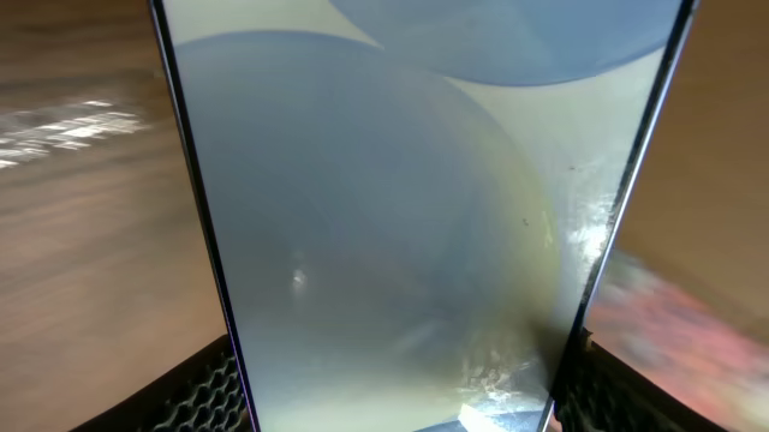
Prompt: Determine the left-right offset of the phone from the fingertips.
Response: 0.6 cm to the right

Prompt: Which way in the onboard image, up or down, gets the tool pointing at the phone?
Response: Up

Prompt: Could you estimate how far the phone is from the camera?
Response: 6.5 cm

